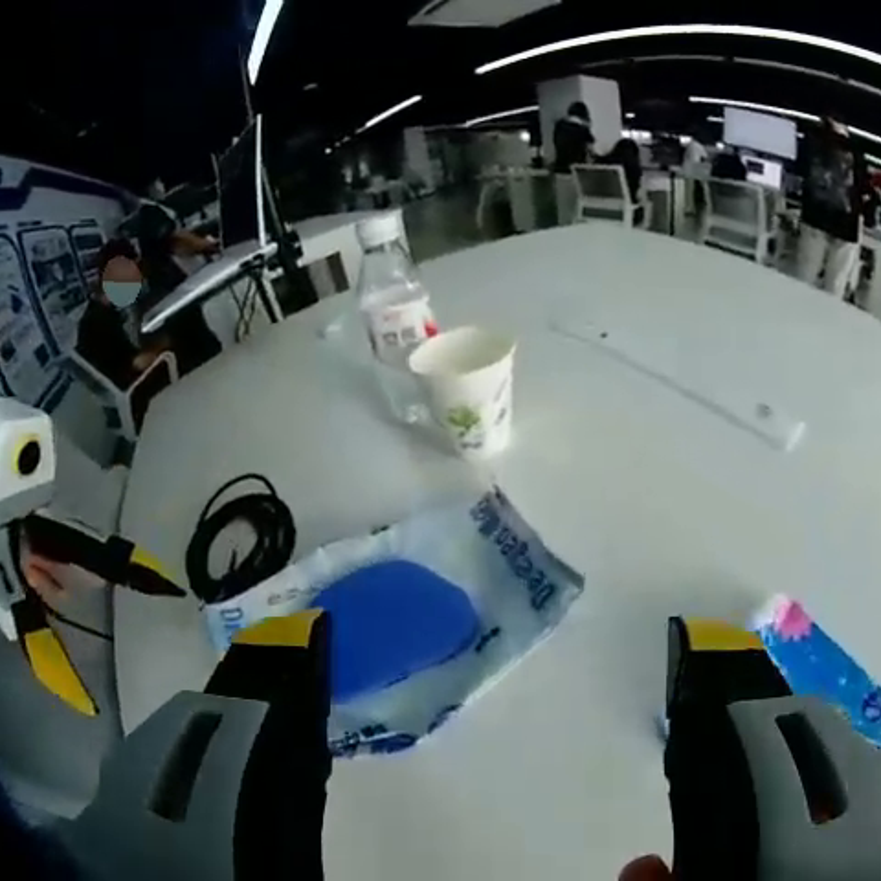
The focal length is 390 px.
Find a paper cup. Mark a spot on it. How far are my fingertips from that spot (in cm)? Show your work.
Where the fingertips would meet: pixel (522, 606), depth ≈ 12.8 cm
Paper cup: pixel (463, 380), depth ≈ 24.1 cm
Ahead = object depth − fingertip depth = 24.1 − 12.8 = 11.3 cm
Right of the fingertips ≈ -2.8 cm
Down from the fingertips ≈ -9.7 cm
Straight-line distance = √(ahead² + right² + down²) = √(11.3² + (-2.8)² + (-9.7)²) = 15.2 cm
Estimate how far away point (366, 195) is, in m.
3.763
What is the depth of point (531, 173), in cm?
337.1
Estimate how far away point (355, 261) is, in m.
1.826
